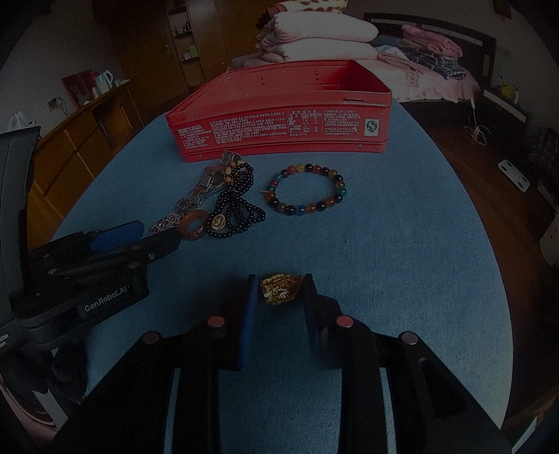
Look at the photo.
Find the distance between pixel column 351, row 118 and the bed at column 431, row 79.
143.0 cm

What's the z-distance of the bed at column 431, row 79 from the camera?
88.5 cm

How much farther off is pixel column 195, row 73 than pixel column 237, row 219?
242.7 cm

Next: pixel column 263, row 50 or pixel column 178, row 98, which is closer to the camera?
Pixel column 263, row 50

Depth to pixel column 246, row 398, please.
8.9 cm

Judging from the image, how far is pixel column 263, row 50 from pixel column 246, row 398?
155.5 cm

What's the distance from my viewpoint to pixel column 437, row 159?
19.1 cm

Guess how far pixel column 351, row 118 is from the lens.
18.1 cm

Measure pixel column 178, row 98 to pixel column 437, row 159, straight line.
381.5 cm

